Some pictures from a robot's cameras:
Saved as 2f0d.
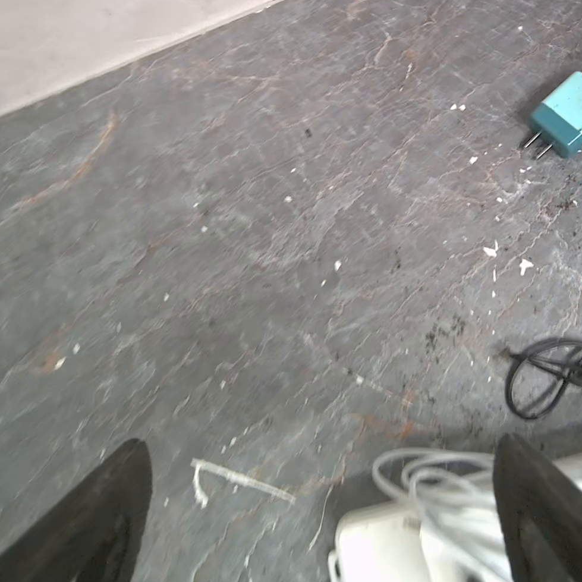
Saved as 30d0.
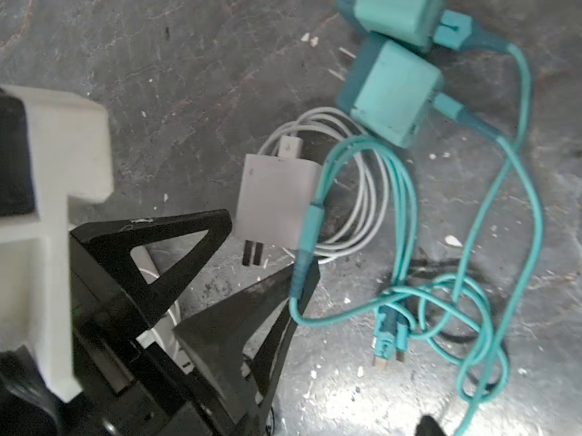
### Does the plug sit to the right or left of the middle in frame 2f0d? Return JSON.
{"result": "right"}

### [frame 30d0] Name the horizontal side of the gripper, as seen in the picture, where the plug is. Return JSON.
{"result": "right"}

